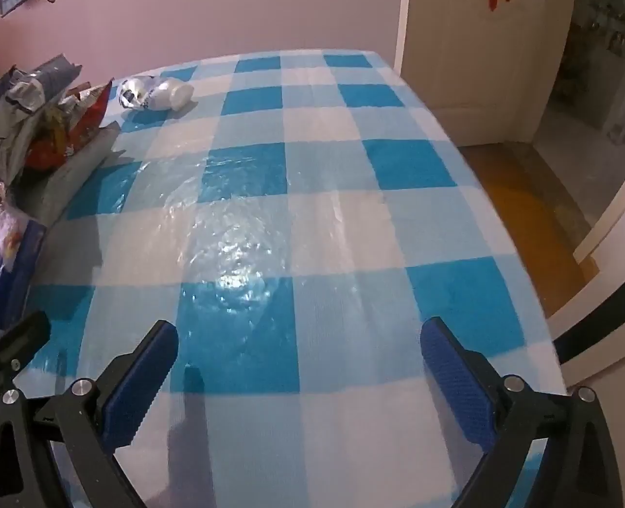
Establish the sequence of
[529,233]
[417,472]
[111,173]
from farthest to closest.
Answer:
[529,233], [111,173], [417,472]

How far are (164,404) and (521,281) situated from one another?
0.194 m

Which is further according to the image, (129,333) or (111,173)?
(111,173)

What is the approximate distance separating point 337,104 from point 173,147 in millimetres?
149

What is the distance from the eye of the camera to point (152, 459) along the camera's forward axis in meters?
0.092

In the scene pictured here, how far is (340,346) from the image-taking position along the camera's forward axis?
0.126 metres

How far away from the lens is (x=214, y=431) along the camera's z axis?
0.336 ft

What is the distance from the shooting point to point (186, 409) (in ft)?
0.351

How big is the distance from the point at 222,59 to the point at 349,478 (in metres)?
0.459

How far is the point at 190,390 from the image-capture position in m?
0.112

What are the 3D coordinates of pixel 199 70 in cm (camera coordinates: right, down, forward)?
(-14.7, -24.1, 32.0)

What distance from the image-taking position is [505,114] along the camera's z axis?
3.692ft

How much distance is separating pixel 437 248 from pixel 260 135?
154 mm

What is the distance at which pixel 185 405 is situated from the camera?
0.108 metres

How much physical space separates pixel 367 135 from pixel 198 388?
0.205 m

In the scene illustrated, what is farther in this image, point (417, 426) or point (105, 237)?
point (105, 237)

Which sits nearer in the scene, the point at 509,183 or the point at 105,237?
the point at 105,237

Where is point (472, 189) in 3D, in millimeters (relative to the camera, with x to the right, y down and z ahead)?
(113, -44, 186)

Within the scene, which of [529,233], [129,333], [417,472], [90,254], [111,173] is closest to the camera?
[417,472]

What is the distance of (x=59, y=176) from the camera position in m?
0.160

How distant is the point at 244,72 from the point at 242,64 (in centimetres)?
3.3

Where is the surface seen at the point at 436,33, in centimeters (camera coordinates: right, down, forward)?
(43.5, -74.3, 75.1)

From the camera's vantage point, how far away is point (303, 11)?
973 millimetres
